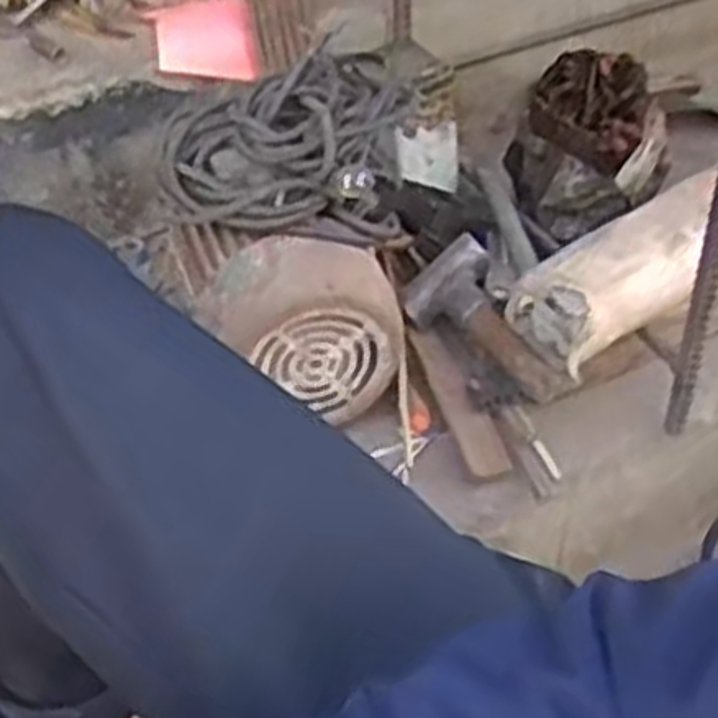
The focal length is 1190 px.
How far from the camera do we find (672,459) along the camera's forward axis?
1105 mm

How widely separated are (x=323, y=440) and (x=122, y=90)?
0.791 metres

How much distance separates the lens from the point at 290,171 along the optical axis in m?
0.984

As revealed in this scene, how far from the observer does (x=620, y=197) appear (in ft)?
3.715

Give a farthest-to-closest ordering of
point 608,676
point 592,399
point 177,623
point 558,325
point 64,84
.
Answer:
point 64,84
point 592,399
point 558,325
point 177,623
point 608,676

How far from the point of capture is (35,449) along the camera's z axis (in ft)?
1.622

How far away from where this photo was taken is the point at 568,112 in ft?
3.936

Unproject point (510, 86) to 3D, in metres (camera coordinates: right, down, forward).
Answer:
(0.186, -0.334, 1.487)

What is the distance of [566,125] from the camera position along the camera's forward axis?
114.6 cm

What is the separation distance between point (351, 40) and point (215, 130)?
456mm

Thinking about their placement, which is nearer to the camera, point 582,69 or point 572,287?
point 572,287

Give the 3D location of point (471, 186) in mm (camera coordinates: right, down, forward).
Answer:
(119, -182, 1274)

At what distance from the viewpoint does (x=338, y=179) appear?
0.974 meters

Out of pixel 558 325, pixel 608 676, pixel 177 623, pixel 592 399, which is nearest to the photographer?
pixel 608 676

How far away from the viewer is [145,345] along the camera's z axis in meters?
0.524

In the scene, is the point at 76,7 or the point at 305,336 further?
the point at 76,7

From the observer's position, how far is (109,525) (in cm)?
49.6

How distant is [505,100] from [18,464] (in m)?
1.111

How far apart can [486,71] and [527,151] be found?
0.310 metres

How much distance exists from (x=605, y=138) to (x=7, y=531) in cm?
78.8

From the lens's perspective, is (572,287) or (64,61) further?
(64,61)

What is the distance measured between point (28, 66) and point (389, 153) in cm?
37.9

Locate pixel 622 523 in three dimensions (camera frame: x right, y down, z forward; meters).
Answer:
(0.254, 0.159, 1.138)
